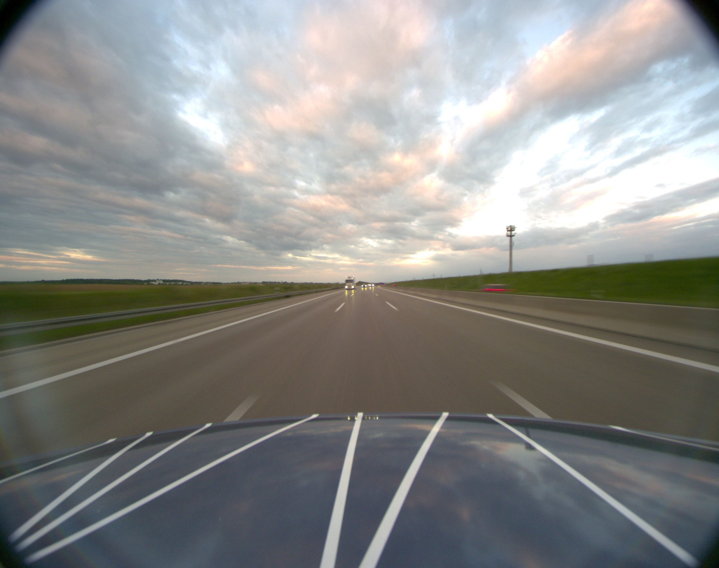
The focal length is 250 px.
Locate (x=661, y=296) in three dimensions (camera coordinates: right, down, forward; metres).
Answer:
(28.09, 0.92, 23.63)

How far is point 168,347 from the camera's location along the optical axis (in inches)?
286

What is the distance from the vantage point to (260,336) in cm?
841

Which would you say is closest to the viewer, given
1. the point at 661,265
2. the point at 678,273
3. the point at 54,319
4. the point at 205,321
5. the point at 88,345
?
the point at 88,345

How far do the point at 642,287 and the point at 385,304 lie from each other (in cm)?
2840

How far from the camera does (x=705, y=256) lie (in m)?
25.0

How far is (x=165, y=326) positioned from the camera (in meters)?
11.2

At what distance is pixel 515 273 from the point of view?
5451cm

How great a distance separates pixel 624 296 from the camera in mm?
25180

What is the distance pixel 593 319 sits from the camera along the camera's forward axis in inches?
295

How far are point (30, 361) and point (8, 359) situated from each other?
81cm

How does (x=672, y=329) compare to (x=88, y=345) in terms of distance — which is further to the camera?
(x=88, y=345)

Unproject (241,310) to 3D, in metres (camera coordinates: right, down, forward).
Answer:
(-8.51, 1.66, 17.97)

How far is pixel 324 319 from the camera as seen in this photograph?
12.0 m

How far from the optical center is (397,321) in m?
10.8

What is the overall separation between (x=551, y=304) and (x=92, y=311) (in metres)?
18.9

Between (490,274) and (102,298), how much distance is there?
70742 millimetres

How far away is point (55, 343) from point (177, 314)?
5.31m

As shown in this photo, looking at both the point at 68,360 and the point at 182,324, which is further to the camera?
the point at 182,324

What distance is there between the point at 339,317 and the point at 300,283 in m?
38.8

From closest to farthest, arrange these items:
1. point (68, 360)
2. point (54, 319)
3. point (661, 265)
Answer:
point (68, 360)
point (54, 319)
point (661, 265)

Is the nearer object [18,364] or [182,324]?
[18,364]

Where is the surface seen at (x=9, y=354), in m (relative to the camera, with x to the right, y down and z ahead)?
(-9.12, 1.74, 6.56)
